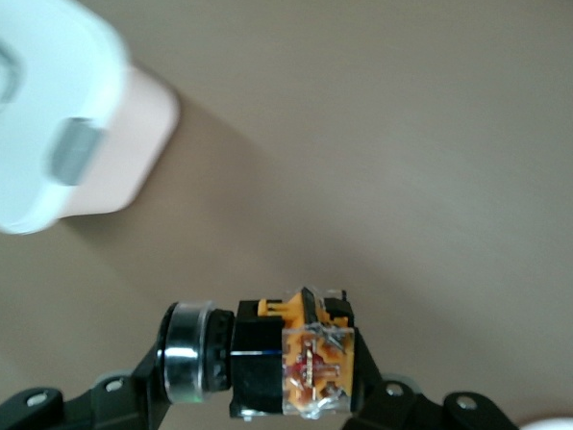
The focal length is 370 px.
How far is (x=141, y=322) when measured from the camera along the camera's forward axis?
1.687 feet

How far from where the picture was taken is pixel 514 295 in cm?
38.4

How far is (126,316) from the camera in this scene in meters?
0.521

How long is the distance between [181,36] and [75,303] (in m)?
0.412

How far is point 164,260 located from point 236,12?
1.118 ft

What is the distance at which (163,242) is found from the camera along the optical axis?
50.6 centimetres

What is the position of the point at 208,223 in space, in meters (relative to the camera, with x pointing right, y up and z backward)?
(-0.102, -0.011, -0.488)

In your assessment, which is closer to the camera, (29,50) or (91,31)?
(91,31)

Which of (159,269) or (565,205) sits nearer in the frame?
(565,205)

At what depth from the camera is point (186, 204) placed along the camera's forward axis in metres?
0.497

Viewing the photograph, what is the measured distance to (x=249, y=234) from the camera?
47.1 centimetres

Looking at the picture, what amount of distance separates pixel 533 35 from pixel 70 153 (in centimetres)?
49.0

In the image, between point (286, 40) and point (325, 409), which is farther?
point (286, 40)

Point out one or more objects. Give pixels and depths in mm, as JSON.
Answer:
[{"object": "orange switch", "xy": [298, 357], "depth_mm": 121}]

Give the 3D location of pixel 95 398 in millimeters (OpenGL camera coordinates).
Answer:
(-55, -53, -108)

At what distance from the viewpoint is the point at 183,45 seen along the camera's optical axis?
0.504 meters

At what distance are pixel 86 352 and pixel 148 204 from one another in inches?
9.38

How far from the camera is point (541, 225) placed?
0.378 meters
